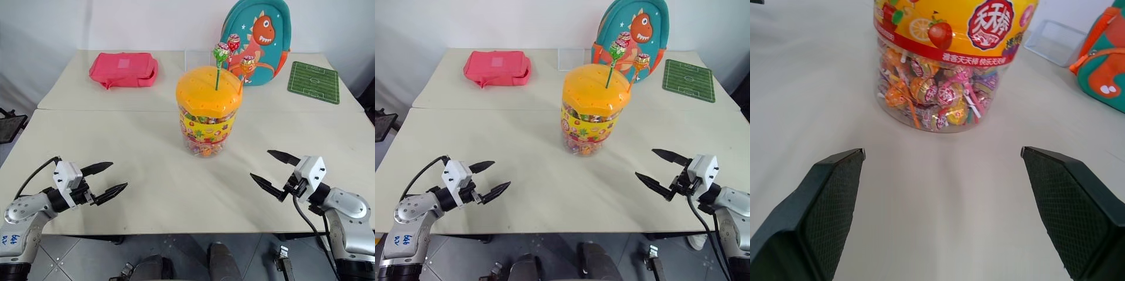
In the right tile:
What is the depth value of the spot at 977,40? 17.6 cm
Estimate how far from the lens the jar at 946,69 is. 19.8 cm
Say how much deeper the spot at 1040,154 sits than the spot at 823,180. 2.2 cm
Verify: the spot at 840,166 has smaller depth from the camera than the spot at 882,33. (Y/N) Y
